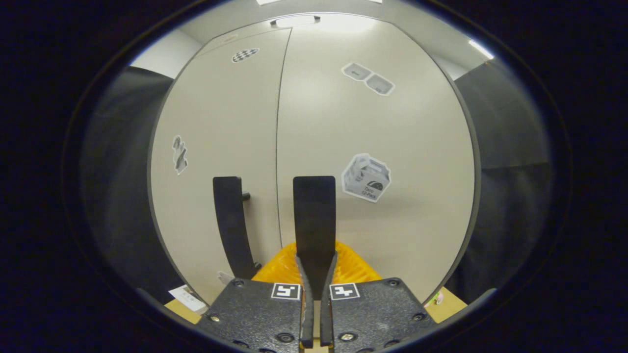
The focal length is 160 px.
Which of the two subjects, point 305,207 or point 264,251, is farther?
point 264,251

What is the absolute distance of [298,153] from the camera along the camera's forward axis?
0.484ft

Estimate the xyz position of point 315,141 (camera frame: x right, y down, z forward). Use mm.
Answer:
(0, -42, 146)

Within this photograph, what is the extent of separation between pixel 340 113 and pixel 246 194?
13.3 centimetres

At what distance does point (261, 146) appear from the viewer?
0.150 metres

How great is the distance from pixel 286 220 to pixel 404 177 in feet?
0.423

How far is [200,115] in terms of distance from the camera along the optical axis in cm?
15.2

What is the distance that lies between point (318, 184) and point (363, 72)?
0.531 feet

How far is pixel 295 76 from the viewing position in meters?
0.145

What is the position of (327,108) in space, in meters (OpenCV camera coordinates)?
(0.012, -0.083, 0.144)

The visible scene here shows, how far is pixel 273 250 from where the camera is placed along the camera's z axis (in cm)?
15.2

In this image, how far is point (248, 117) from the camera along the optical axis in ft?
0.490

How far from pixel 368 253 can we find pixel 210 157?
0.711 feet

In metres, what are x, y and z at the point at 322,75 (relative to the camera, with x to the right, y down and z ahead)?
(0.009, -0.137, 0.143)

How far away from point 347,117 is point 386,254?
0.566 ft

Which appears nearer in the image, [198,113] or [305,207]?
[305,207]

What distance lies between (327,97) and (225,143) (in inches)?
4.92

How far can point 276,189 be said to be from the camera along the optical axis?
150 millimetres

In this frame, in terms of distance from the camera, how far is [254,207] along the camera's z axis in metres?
0.152

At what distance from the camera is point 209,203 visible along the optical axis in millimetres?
153
